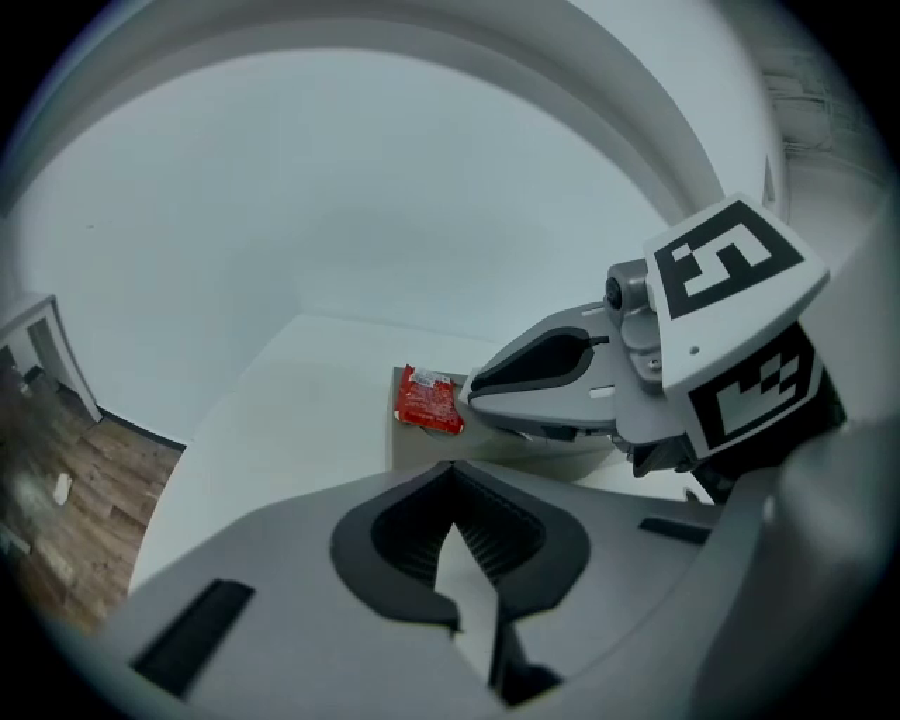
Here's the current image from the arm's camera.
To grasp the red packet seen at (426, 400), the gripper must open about 5 centimeters.
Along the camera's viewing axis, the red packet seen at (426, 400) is 18 centimeters out.
